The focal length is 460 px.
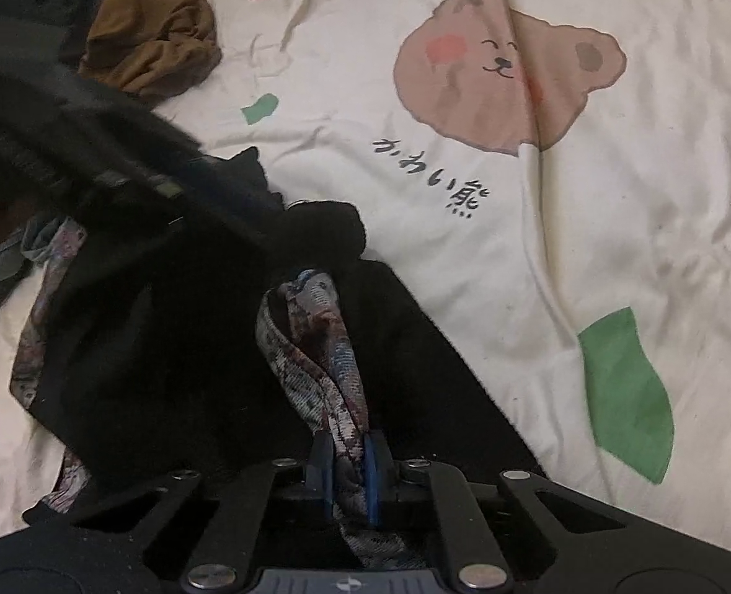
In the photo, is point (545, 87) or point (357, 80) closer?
point (545, 87)

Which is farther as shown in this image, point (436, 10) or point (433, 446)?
point (436, 10)

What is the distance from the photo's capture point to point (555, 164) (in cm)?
24.9

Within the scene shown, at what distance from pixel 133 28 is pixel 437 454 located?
672 millimetres

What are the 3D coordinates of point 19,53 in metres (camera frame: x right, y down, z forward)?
(-0.151, -0.113, 0.140)

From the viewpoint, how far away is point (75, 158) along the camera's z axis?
12.2cm

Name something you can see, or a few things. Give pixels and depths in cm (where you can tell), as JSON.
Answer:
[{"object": "brown garment", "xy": [152, 44], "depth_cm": 51.7}, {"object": "patterned fabric", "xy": [316, 341]}, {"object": "black cloth", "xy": [158, 360]}]

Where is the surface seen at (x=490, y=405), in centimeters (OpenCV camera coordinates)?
(5.6, 4.8, 19.8)

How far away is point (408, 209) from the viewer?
281 millimetres

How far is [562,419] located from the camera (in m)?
0.182

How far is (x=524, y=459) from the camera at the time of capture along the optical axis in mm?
180

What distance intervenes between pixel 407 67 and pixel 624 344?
0.282 meters

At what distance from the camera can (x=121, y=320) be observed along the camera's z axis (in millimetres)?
289

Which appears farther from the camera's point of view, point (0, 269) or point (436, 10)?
point (0, 269)

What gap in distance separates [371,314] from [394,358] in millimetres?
27

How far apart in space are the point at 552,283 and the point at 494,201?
6.4cm

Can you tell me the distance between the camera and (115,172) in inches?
5.19

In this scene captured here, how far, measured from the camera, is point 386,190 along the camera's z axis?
29.6 centimetres
